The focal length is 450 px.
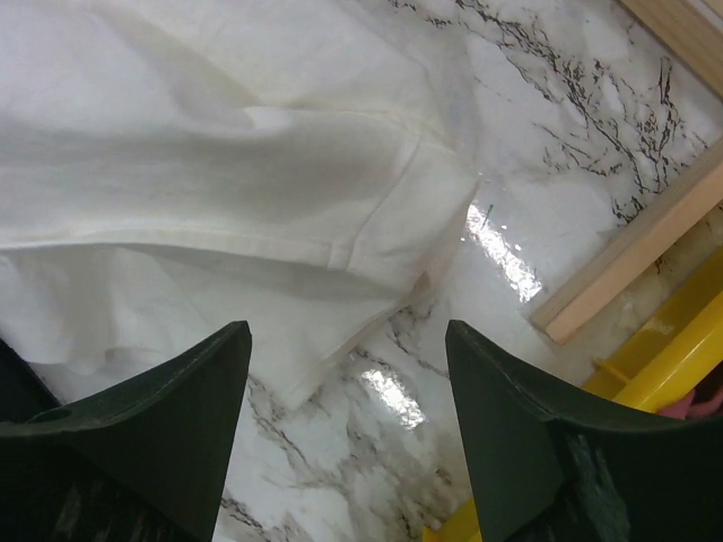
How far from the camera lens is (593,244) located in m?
0.215

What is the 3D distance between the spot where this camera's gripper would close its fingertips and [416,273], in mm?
43

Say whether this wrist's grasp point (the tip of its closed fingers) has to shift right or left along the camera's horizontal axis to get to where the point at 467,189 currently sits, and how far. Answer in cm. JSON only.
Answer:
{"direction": "right", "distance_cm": 4.5}

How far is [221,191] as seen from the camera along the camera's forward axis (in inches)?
5.56

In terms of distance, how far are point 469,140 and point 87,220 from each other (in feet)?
0.545

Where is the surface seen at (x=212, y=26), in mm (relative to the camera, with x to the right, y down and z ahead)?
(-46, -75, 134)

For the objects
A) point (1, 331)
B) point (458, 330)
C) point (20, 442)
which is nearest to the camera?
point (20, 442)

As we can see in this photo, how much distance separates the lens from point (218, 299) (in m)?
0.214

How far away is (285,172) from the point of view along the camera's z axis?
14.2 centimetres

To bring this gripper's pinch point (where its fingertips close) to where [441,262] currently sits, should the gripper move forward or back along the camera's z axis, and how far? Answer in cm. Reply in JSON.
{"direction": "forward", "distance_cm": 6.1}

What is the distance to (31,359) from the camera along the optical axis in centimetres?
20.1

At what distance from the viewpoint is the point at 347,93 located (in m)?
0.150

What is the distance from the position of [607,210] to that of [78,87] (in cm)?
21.6

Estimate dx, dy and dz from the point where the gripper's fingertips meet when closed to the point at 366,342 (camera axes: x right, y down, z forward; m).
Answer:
(0.007, 0.017, 0.084)

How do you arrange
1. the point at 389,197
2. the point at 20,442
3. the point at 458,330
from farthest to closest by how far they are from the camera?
the point at 389,197 > the point at 458,330 > the point at 20,442

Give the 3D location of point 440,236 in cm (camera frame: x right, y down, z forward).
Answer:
(2.9, -1.4, 17.1)

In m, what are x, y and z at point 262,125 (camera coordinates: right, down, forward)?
(-0.031, -0.045, 0.135)

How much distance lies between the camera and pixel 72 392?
256 millimetres

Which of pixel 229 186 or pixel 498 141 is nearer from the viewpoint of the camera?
pixel 229 186

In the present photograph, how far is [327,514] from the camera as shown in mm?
247

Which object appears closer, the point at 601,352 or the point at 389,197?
the point at 389,197

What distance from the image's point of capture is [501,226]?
0.717ft

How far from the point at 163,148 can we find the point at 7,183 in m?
0.049

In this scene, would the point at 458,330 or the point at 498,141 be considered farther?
the point at 498,141

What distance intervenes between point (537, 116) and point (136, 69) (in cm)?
17.2

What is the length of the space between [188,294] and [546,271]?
7.02 inches

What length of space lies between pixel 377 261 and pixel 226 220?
5.5cm
